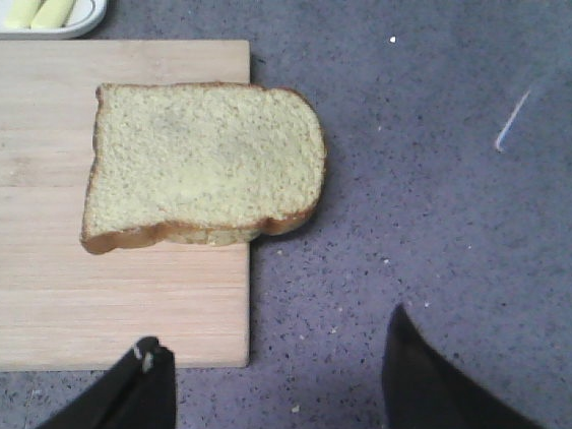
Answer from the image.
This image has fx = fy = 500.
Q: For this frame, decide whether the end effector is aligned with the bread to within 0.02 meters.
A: no
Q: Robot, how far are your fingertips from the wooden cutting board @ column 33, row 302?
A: 0.207 meters
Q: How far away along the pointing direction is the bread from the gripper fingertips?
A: 0.200 meters
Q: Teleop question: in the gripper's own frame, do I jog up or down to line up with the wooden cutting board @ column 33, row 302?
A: down
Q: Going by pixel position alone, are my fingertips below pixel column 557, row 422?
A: no
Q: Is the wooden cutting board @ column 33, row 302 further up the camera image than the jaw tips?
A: yes
